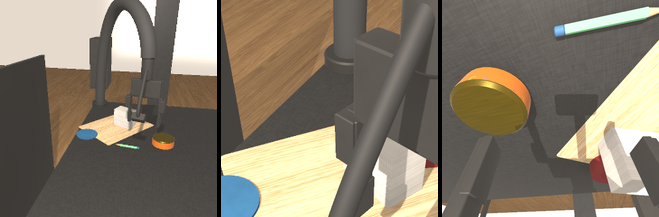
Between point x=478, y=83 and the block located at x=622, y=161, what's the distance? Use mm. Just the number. 195
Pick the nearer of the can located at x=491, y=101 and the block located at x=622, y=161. can
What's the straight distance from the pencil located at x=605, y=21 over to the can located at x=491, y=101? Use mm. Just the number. 127
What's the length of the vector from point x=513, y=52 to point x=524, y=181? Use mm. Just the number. 381
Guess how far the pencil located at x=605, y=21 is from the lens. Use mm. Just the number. 108
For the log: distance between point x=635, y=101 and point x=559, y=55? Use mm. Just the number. 120
